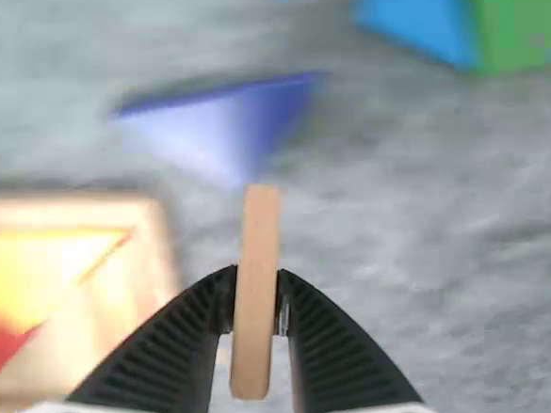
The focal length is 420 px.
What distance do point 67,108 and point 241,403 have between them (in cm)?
15.7

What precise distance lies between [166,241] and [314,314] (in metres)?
0.079

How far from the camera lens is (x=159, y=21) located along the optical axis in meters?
0.126

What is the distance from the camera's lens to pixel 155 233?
0.531 feet

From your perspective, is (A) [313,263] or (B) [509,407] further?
(B) [509,407]

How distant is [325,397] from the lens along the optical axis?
0.081 meters

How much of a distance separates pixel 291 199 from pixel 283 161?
0.051 ft

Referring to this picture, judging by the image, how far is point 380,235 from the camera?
162 millimetres

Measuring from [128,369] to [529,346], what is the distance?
179mm

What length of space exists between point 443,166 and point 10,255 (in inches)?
6.37

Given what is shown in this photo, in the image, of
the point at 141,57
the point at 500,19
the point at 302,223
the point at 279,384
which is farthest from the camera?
the point at 279,384

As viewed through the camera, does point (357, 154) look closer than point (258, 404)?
Yes

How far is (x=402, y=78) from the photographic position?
132 millimetres

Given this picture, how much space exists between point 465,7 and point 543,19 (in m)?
0.020

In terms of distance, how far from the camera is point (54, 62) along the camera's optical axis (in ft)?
0.436

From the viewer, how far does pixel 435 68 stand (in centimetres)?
13.1

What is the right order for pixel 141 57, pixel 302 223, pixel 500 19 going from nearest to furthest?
pixel 500 19, pixel 141 57, pixel 302 223

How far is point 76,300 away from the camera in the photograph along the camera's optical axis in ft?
0.567

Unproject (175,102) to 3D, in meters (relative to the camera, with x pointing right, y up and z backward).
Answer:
(-0.030, 0.032, -0.130)

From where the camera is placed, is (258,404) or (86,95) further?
(258,404)

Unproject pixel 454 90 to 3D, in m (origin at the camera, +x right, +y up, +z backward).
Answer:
(0.056, 0.036, -0.134)

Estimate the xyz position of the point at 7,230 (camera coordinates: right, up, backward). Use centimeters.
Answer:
(-10.0, -0.9, -16.0)

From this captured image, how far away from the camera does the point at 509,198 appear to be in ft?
0.499
